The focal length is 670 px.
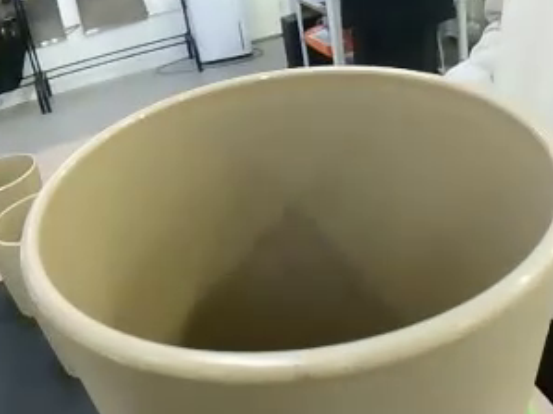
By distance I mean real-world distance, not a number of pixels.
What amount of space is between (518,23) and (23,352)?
60.5 cm

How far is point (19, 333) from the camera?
660 millimetres

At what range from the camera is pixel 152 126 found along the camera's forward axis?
0.119 m

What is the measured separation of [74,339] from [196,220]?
5.9 cm

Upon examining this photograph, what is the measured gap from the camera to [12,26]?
12.583 feet

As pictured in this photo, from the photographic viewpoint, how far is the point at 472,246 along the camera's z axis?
118mm

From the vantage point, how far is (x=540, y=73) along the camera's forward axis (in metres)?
0.623

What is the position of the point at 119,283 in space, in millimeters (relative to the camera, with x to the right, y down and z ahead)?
(-28, 13, 117)

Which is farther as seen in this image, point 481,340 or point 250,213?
point 250,213

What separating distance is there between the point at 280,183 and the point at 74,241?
4.5 cm

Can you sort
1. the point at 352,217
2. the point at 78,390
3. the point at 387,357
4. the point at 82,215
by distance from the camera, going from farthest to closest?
the point at 78,390 > the point at 352,217 > the point at 82,215 > the point at 387,357

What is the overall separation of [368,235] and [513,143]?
4.2cm

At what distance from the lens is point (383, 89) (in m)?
0.120

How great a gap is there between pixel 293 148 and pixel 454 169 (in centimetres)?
3.2

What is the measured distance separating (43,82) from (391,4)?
260.9 cm

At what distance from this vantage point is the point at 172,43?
14.301 ft

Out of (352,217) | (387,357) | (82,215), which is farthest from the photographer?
(352,217)

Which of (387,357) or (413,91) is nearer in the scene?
(387,357)

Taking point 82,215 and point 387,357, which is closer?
point 387,357

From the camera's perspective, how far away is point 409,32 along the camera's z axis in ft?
7.511

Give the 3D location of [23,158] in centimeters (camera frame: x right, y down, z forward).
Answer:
(-26.0, -5.2, 65.7)

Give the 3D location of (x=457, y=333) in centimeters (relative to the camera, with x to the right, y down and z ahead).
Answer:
(1.9, 1.3, 6.7)

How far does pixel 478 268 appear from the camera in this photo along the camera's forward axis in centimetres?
11.8
